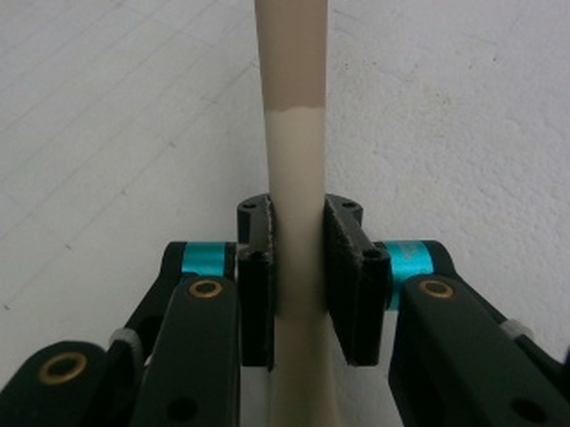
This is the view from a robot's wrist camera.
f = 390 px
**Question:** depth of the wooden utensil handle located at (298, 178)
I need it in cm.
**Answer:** 8.9 centimetres or so.

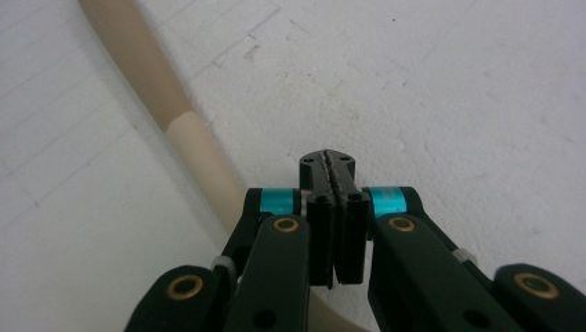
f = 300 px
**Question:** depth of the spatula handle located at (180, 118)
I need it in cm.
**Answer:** 13.0 centimetres or so.

